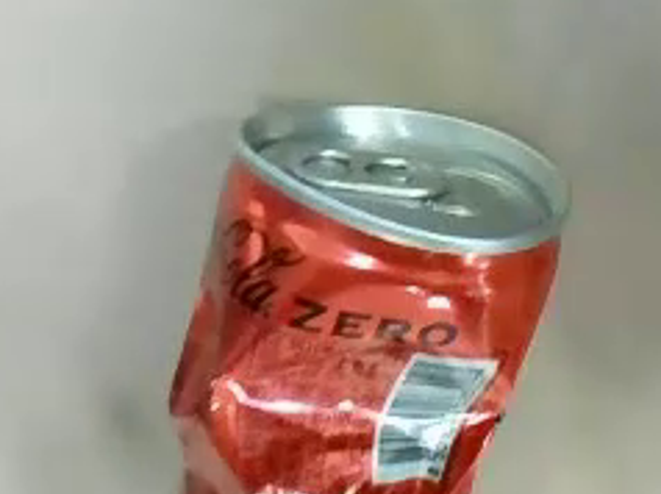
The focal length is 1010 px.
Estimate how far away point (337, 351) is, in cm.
13.6
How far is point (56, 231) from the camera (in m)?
0.193
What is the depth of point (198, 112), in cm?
17.6
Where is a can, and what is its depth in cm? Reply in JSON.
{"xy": [384, 245], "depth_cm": 12.8}
